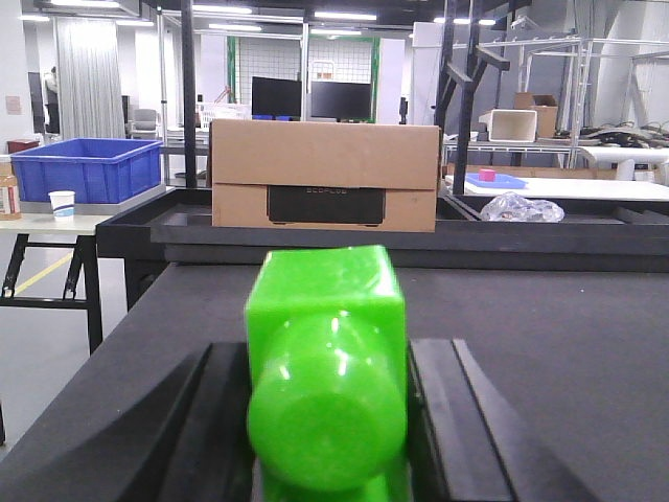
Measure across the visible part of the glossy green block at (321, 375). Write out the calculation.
Real span ~ 2.8 cm
Endpoints: (250, 377), (406, 373)
Span in the image = sqrt((406 - 250)**2 + (377 - 373)**2) = 156 px
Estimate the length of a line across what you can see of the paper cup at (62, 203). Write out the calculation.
Real span ~ 7.3 cm
Endpoints: (62, 190), (62, 217)
Span in the image = 217 - 190 = 27 px
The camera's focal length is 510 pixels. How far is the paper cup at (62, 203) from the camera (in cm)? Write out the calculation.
Distance = focal length * real span / span in the image = 510 * 7.3 / 27 = 137.9 cm
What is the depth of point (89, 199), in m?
1.532
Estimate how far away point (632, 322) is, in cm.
81.6
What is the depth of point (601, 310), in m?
0.862
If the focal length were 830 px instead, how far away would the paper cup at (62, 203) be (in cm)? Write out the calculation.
Distance = focal length * real span / span in the image = 830 * 7.3 / 27 = 224.4 cm
